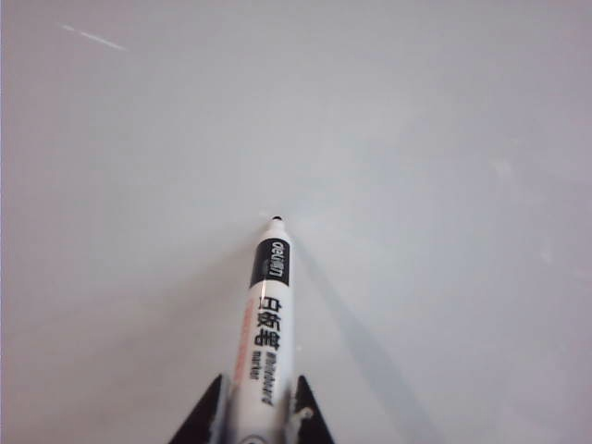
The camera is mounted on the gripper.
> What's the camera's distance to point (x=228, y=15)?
It's about 19.5 cm away.
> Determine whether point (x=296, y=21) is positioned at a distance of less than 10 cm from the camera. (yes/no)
No
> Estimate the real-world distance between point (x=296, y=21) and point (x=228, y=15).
It comes to 3.2 cm.
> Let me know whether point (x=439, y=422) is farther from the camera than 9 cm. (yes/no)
Yes
